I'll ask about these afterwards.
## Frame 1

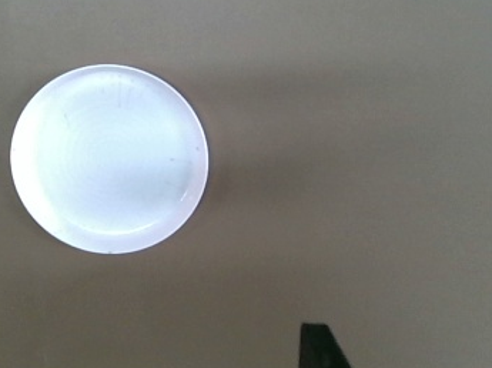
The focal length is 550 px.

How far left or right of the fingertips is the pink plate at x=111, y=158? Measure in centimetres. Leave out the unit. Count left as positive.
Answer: 5.0
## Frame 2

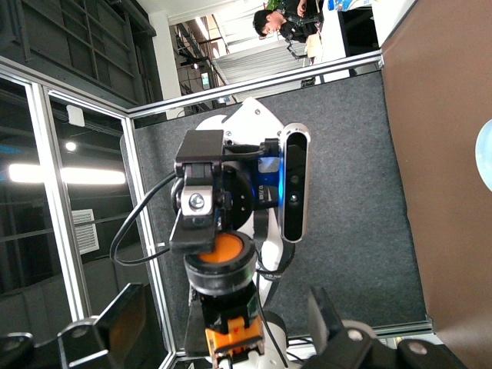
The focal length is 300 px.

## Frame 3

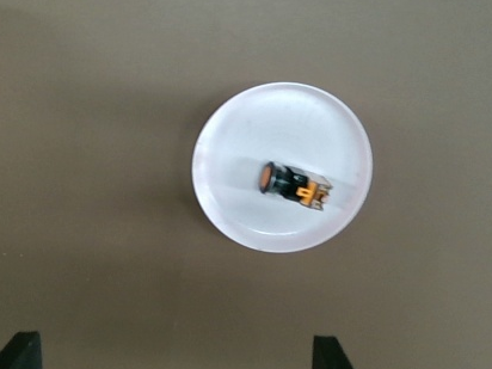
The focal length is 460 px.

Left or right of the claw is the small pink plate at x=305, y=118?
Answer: right
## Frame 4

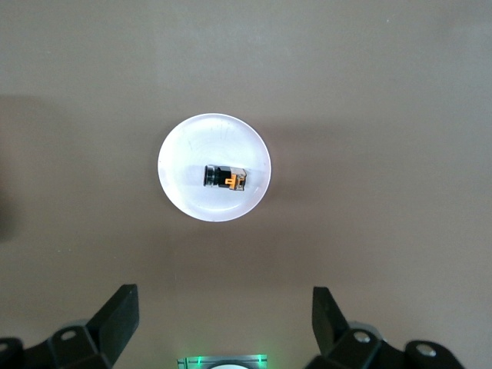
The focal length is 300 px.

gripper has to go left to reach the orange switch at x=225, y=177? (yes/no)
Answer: yes
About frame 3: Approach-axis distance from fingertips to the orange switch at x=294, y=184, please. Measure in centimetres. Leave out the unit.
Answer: 30.4
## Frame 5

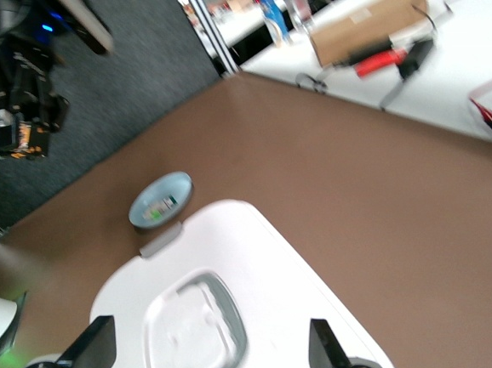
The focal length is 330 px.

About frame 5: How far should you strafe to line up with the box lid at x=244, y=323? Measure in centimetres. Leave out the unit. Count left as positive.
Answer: -1.8
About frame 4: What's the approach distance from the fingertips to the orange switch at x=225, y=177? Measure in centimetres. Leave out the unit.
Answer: 31.5
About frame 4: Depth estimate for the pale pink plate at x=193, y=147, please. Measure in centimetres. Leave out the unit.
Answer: 48.9
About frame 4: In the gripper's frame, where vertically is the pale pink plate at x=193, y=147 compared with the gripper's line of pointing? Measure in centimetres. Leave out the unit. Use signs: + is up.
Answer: 8.5
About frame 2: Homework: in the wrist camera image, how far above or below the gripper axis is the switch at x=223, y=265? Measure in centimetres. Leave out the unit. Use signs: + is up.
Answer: 2.3
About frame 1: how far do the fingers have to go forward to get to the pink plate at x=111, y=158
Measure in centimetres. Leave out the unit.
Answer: 37.0
